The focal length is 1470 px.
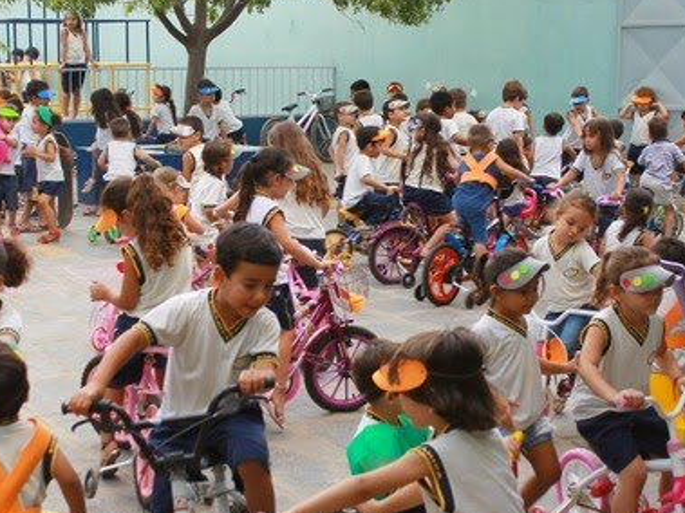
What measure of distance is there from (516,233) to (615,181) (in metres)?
1.53

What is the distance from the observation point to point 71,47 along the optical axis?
22.4m

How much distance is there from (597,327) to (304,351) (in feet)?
10.1

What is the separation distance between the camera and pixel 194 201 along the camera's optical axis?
1091 centimetres

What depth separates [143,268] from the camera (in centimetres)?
773

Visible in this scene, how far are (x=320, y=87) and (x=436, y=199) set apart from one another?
48.2 feet

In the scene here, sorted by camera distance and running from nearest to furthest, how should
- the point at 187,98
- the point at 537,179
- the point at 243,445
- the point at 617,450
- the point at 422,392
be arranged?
the point at 422,392 → the point at 243,445 → the point at 617,450 → the point at 537,179 → the point at 187,98

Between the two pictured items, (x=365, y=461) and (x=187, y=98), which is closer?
(x=365, y=461)

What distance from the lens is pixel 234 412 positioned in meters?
5.30

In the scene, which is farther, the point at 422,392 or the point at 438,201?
the point at 438,201

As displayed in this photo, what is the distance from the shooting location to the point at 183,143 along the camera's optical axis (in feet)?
48.0

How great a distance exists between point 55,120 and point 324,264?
31.7 feet

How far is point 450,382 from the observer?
4391 millimetres

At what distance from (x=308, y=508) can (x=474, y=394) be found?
634 millimetres

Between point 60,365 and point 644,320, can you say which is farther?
point 60,365

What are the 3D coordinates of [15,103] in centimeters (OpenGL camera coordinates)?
(-390, 182, -1756)

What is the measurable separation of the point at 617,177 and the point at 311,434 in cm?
452

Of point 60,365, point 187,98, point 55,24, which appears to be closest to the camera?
point 60,365

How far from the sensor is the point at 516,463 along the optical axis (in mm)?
6375

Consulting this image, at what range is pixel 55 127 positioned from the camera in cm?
1856

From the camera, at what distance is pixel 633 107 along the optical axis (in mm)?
20302

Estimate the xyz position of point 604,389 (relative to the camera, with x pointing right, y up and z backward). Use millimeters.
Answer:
(1090, -552, -6099)

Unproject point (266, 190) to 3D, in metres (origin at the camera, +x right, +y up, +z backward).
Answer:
(-0.45, 0.39, -8.81)
